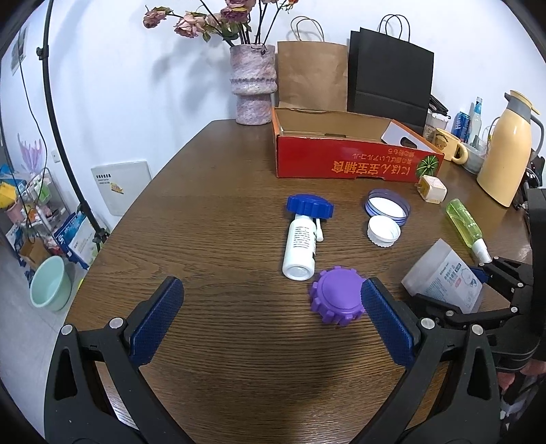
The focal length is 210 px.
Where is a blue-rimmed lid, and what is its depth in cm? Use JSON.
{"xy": [387, 207], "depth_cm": 26.7}
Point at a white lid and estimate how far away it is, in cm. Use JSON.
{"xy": [383, 231], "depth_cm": 21.4}
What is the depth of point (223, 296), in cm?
17.5
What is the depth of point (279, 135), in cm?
28.3
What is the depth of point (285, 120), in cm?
47.0
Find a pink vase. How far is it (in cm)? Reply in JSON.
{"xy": [253, 85], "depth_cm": 46.9}
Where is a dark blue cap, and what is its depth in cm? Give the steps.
Position in the image: (309, 205)
Opposite edges: (287, 199), (333, 211)
Size in the image = sqrt((333 - 287)**2 + (211 - 199)**2) = 48 px
Actual size ~ 5.2 cm
Distance from the camera = focal length * actual size / size in the image = 210 * 5.2 / 48 = 22.8 cm
